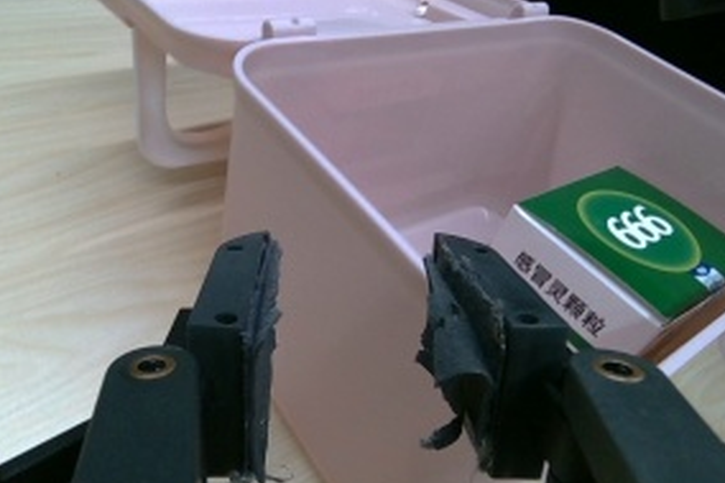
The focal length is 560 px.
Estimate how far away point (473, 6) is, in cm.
33.1
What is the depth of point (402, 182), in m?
0.303
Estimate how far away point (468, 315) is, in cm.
9.0
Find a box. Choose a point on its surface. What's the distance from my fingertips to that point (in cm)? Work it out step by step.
Where the fingertips would meet: at (353, 290), depth ≈ 11.4 cm
Box: at (624, 259), depth ≈ 22.6 cm
Forward = object depth - fingertip depth = 22.6 - 11.4 = 11.2 cm
Right of the fingertips ≈ 12.0 cm
Down from the fingertips ≈ -0.5 cm
Total distance = √(forward² + right² + down²) = √(11.2² + 12.0² + (-0.5)²) = 16.4 cm
